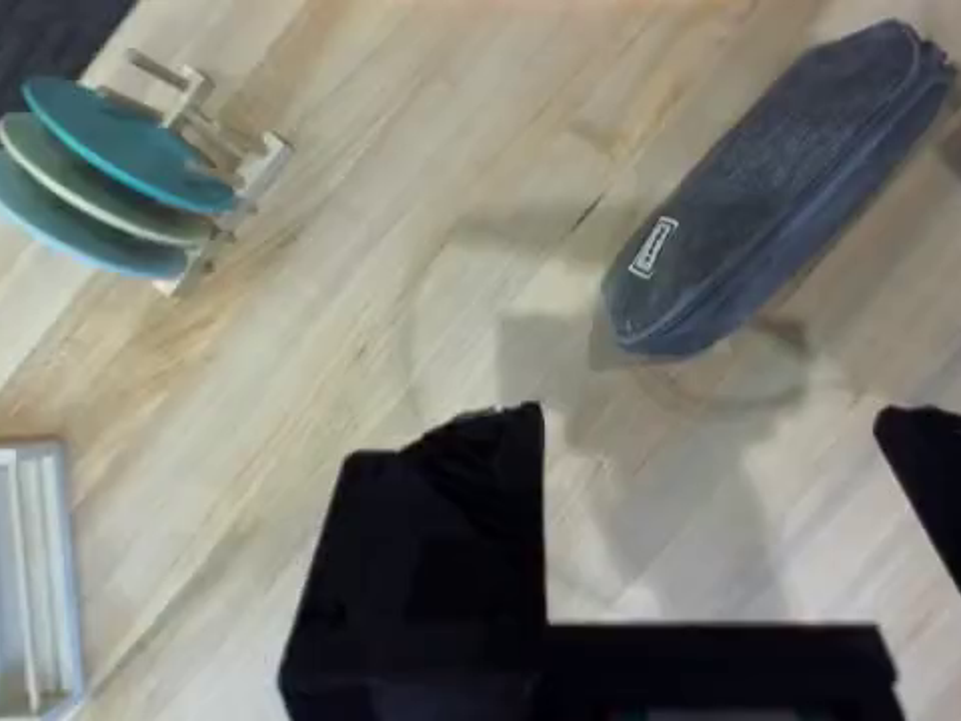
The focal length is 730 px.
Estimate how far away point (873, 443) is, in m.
0.472
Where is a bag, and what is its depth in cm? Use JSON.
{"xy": [785, 179], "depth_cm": 38.3}
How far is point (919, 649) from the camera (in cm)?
47.6
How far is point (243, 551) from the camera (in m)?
0.495
